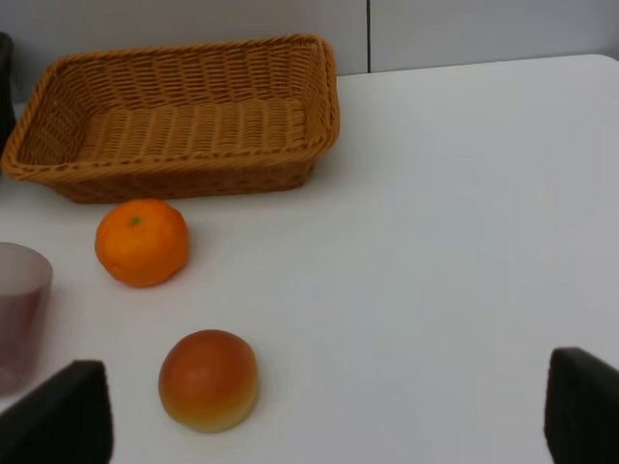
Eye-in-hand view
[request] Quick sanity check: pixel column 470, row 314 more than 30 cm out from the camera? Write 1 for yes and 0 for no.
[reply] 1
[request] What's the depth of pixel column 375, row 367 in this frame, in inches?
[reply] 15.7
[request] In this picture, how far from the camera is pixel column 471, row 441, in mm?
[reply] 360
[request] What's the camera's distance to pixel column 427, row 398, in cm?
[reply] 38.1
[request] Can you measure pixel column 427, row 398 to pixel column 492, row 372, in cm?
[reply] 4.8
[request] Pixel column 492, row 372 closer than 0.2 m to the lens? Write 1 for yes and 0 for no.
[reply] 0
